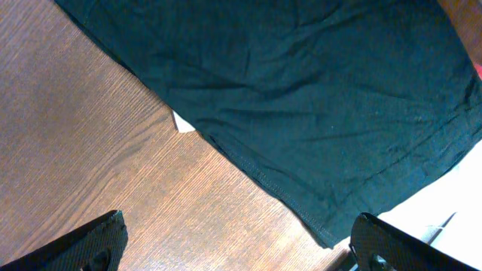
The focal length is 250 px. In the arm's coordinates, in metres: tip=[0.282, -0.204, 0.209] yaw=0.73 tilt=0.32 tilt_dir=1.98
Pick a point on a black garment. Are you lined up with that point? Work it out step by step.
Black garment: at (325, 86)
Spot straight below the gripper: (222, 141)
Offset right in the picture: about 0.129 m
Offset up in the picture: about 0.068 m
Picture right, in the arm's axes = (cos(yaw), sin(yaw)) = (cos(0.73), sin(0.73)) = (0.745, 0.667)
Picture up, in the arm's axes = (-sin(yaw), cos(yaw)) = (-0.667, 0.745)
Move = offset right * picture right + offset up * picture up = 0.129 * (0.745, 0.667) + 0.068 * (-0.667, 0.745) = (0.051, 0.137) m
Goal = tip + move = (0.282, -0.204) + (0.051, 0.137) = (0.333, -0.067) m
Length of the move = sqrt(0.051^2 + 0.137^2) = 0.146 m
Lined up (within 0.02 m)? 0.146 >= 0.02, so no
